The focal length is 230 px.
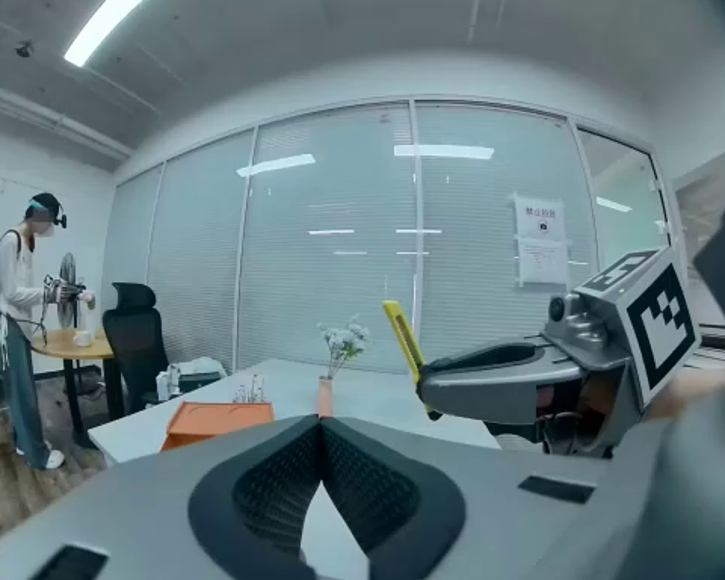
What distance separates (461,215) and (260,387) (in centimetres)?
125.4

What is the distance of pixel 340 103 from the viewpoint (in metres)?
1.335

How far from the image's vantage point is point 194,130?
155.0 centimetres

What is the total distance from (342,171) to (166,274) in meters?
1.624

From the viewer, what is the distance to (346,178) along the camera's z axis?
1.303 m

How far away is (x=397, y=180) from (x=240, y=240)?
1.066 meters

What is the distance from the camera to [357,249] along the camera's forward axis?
1.263m

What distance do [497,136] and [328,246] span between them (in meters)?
1.268

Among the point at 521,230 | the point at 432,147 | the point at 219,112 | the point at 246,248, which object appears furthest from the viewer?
the point at 219,112

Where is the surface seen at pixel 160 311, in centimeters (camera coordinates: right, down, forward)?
(-169.7, 17.6, 147.5)

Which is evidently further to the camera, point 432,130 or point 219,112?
point 219,112

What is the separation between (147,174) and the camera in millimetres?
1627

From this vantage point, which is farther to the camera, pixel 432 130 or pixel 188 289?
pixel 188 289

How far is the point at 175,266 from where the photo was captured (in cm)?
146.8

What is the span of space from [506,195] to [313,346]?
140.2cm

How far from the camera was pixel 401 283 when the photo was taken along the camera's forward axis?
1218 millimetres

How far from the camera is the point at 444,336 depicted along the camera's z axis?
3.838ft

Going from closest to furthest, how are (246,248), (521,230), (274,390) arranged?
(274,390), (521,230), (246,248)

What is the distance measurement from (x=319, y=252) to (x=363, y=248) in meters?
0.255

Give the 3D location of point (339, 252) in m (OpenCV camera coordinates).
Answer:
(-0.130, -0.211, 1.275)

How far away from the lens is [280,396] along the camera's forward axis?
755 millimetres

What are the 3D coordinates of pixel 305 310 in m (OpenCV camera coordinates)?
(-0.325, 0.118, 1.277)

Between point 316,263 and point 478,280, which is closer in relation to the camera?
point 478,280
